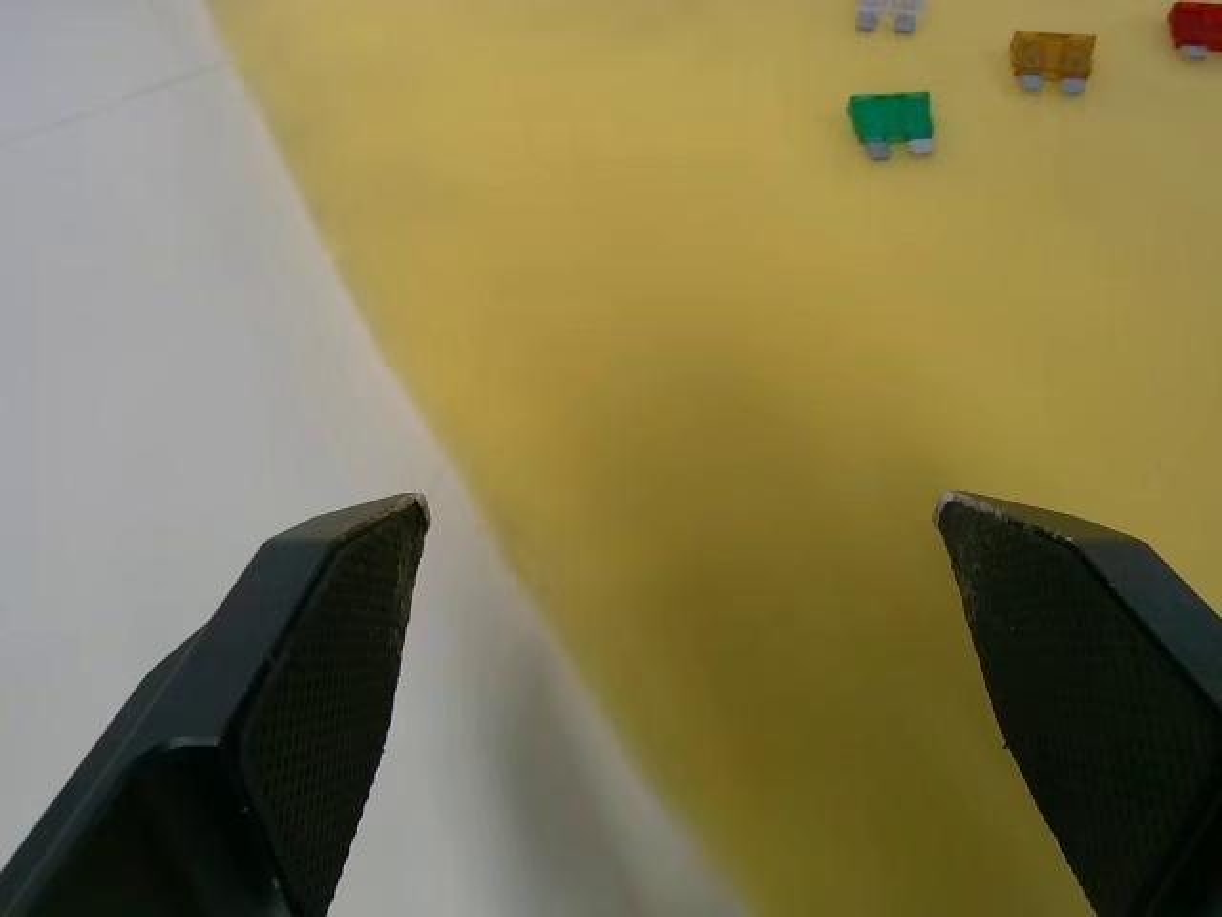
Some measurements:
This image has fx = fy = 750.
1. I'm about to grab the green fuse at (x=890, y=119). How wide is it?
Something like 1.9 cm.
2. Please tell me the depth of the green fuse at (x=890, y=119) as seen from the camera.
17.9 cm or so.
